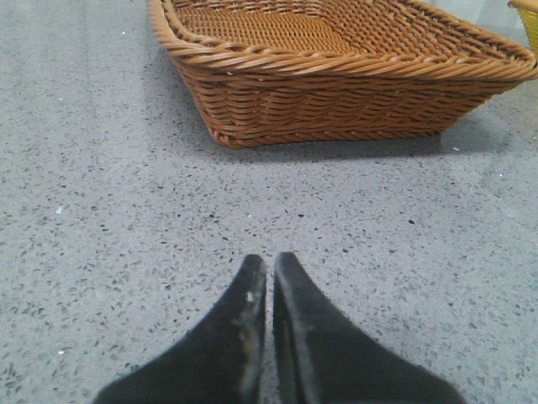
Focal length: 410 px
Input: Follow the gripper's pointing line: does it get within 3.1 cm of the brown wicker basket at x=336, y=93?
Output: no
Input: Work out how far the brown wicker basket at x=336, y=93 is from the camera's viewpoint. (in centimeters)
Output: 22.7
